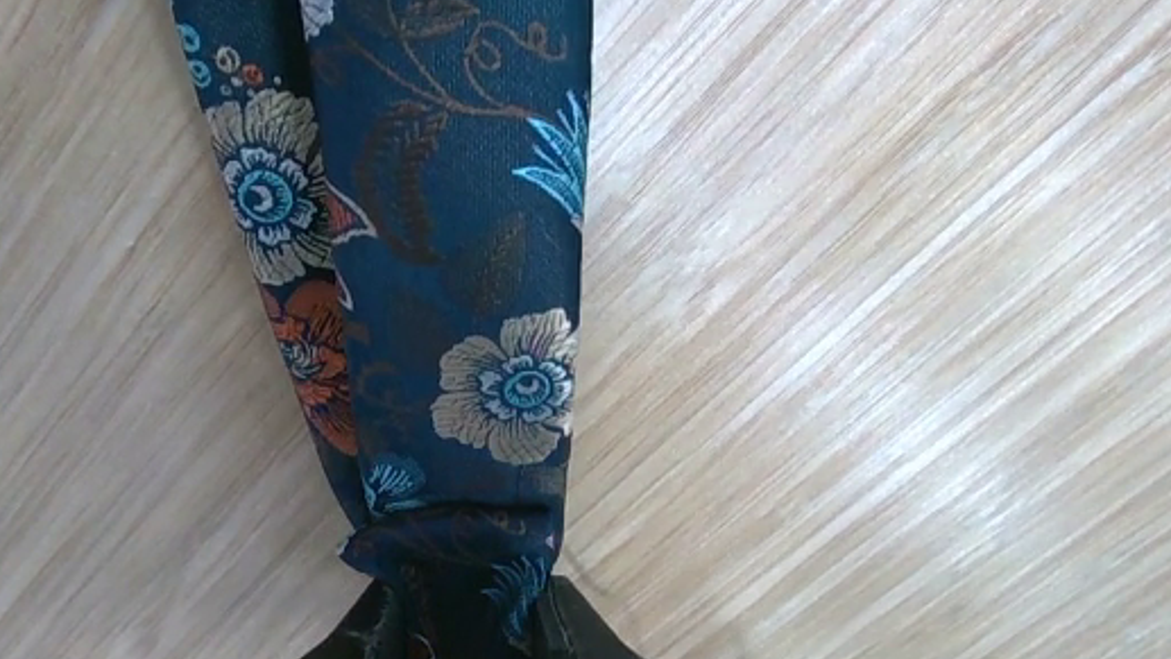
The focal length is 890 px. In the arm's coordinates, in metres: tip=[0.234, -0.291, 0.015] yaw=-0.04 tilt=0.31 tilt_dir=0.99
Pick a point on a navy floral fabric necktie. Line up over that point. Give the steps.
Navy floral fabric necktie: pixel (388, 53)
Spot straight below the gripper: (473, 562)
Gap right in the picture ≈ -0.010 m
Gap up in the picture ≈ 0.082 m
Picture right, in the arm's axes = (cos(yaw), sin(yaw)) = (cos(-0.04), sin(-0.04)) = (0.999, -0.040)
Picture up, in the arm's axes = (-sin(yaw), cos(yaw)) = (0.040, 0.999)
Move = gap right × picture right + gap up × picture up = -0.010 × (0.999, -0.040) + 0.082 × (0.040, 0.999) = (-0.007, 0.082) m
New position = tip + move = (0.234, -0.291) + (-0.007, 0.082) = (0.227, -0.209) m
Distance to move = √((-0.007)² + 0.082²) = 0.082 m
Lined up already (within 0.02 m)? 0.082 ≥ 0.02, so no
